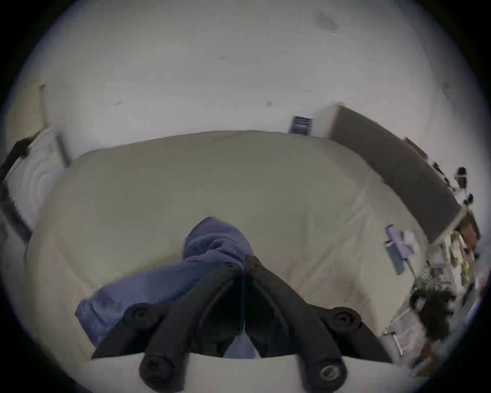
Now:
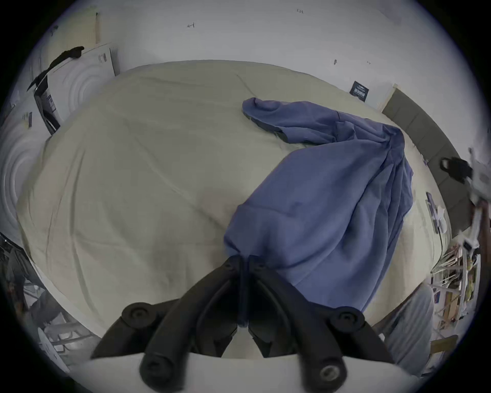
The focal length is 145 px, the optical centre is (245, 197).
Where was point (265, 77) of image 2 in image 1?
[178, 181]
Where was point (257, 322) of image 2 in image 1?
on the gripper
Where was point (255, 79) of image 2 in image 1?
[165, 195]
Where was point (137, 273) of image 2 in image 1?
out of view
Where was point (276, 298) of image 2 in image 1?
on the gripper
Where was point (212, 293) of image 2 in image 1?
on the gripper
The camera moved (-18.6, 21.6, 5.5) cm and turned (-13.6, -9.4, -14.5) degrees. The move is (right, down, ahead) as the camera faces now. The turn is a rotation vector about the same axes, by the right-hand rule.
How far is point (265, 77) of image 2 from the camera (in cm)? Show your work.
Match in image 1: (178, 181)
Lens distortion: too large to triangulate
Estimated depth ≈ 39.2 cm
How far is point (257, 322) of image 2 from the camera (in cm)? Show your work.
Match in image 1: it moves with the camera, so can't triangulate
Estimated depth ≈ 7.2 cm
